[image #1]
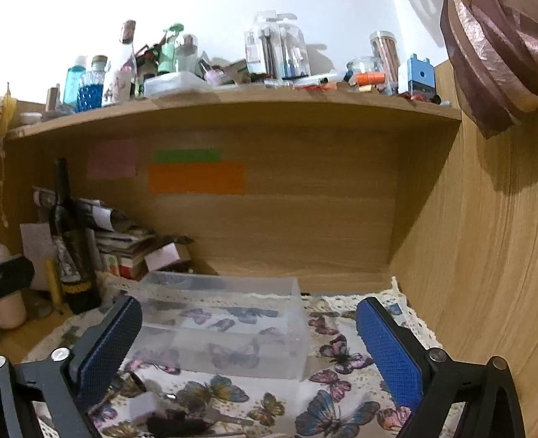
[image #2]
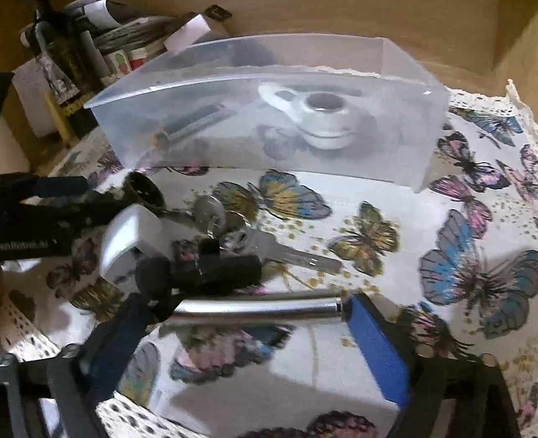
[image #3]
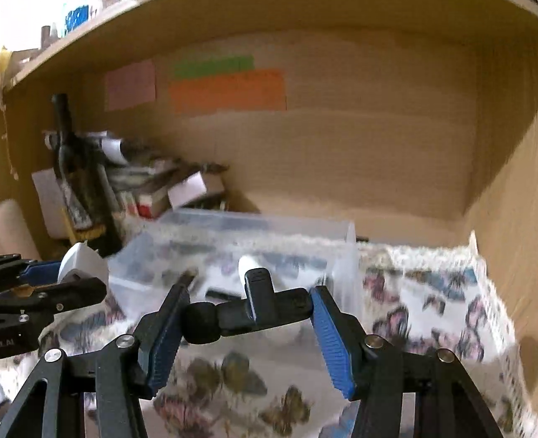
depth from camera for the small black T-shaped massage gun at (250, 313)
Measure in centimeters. 11 cm
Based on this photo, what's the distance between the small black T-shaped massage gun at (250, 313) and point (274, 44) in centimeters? 37 cm
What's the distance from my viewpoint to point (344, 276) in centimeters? 31 cm
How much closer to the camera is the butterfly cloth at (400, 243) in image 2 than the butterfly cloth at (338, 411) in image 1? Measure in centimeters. 9 cm
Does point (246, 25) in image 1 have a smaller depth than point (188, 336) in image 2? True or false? false
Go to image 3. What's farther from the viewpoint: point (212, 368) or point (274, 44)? point (274, 44)
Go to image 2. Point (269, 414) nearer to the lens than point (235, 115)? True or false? true
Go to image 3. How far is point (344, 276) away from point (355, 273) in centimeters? 9 cm
